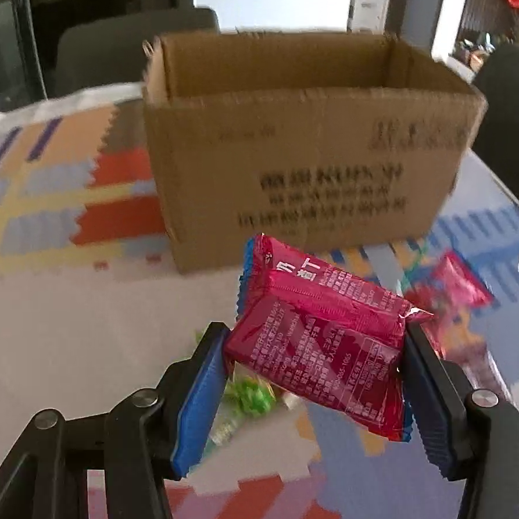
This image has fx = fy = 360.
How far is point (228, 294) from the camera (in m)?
0.269
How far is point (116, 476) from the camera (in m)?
0.048
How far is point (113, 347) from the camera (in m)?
0.224
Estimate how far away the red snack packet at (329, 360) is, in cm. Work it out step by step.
Physical span ≈ 2.5 cm
Edge pixels: (311, 400), (346, 327)
Span in the image = sqrt((346 - 311)^2 + (400 - 327)^2) = 81 px
Depth = focal length * physical span / span in the image = 360 * 2.5 / 81 = 11.1 cm
